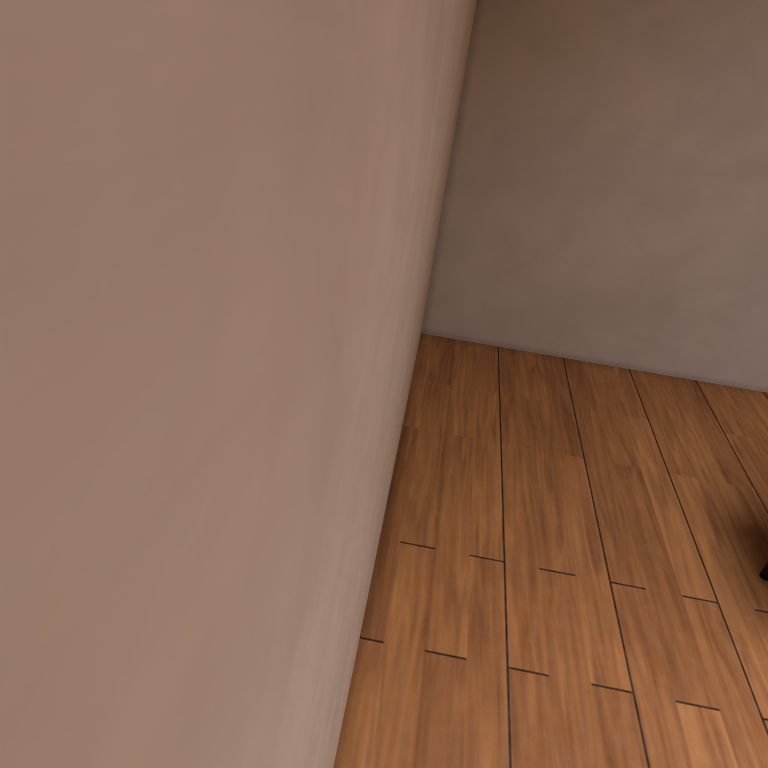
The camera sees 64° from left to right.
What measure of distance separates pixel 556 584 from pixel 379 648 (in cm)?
70.7

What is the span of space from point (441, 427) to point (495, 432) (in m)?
0.263

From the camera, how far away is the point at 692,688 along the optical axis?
1913mm

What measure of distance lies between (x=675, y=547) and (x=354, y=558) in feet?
6.533

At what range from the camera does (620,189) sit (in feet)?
10.137

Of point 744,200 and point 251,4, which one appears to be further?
point 744,200

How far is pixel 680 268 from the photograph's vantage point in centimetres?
325.7

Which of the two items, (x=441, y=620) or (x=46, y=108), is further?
(x=441, y=620)

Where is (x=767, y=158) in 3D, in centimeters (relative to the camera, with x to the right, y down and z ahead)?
(183.8, -108.1, 292.1)

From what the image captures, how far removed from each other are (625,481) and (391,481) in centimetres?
106.6

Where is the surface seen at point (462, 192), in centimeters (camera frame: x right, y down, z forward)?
(41.4, -100.9, 321.0)

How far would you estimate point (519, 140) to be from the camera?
3036 millimetres

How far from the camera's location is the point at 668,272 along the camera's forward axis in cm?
327.7

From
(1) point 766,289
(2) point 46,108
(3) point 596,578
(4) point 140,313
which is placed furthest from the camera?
(1) point 766,289

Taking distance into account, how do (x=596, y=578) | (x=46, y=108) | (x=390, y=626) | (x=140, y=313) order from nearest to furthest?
(x=46, y=108) < (x=140, y=313) < (x=390, y=626) < (x=596, y=578)

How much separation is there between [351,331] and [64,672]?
1.009 feet

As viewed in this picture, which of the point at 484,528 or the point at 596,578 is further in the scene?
the point at 484,528

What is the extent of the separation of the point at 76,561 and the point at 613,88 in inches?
129.90

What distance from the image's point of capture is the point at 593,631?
2.047m

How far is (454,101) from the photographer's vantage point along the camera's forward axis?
1.985m

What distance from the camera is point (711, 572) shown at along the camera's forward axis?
91.78 inches

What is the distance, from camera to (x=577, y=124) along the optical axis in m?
2.961

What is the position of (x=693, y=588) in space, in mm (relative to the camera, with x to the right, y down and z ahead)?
(1145, 757, 2254)
